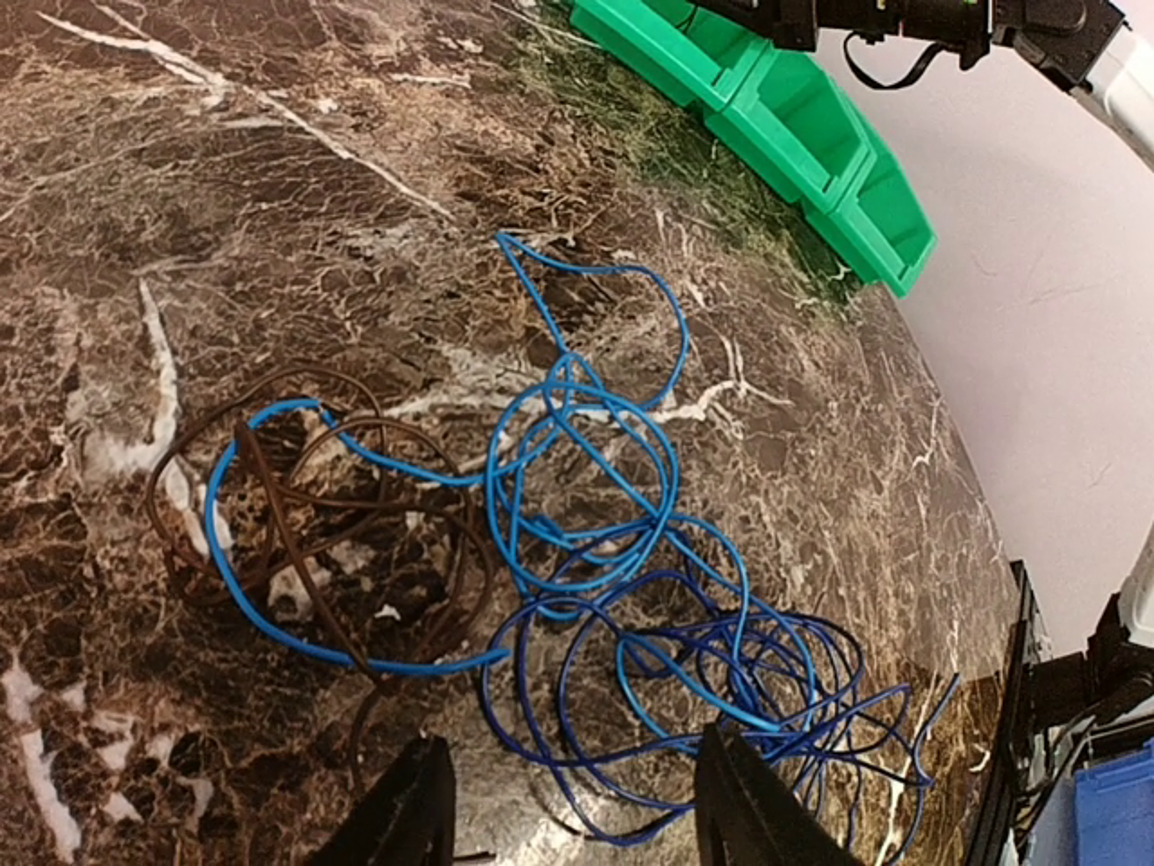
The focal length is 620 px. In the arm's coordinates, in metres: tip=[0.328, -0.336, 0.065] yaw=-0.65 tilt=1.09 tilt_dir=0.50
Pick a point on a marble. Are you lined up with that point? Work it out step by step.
Marble: pixel (246, 188)
Spot straight below the gripper: (436, 760)
Offset right in the image: about -0.080 m
Offset up in the image: about 0.139 m
Image right, in the arm's axes = (cos(yaw), sin(yaw)) = (cos(-0.65), sin(-0.65)) = (0.796, -0.605)
Image up, in the arm's axes = (-sin(yaw), cos(yaw)) = (0.605, 0.796)
Move = offset right * image right + offset up * image up = -0.080 * (0.796, -0.605) + 0.139 * (0.605, 0.796) = (0.020, 0.159) m
New position = tip + move = (0.328, -0.336) + (0.020, 0.159) = (0.348, -0.177) m
Distance to move = sqrt(0.020^2 + 0.159^2) = 0.160 m
Lined up (within 0.02 m)? 0.160 >= 0.02, so no
